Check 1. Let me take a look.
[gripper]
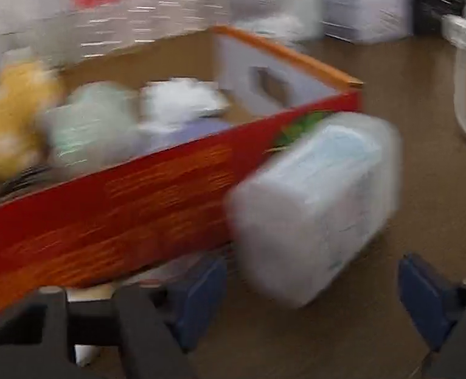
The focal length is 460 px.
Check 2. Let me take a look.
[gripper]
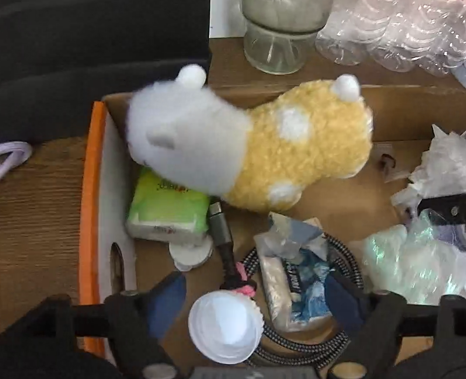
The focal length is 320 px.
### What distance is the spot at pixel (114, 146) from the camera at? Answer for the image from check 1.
305 mm

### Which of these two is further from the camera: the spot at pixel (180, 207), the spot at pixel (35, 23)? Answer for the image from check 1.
the spot at pixel (35, 23)

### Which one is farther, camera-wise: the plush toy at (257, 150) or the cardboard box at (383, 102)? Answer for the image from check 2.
the cardboard box

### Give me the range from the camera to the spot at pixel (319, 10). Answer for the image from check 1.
603 mm

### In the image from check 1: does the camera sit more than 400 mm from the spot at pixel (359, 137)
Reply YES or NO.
NO

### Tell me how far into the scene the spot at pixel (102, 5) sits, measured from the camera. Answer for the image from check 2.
160 mm

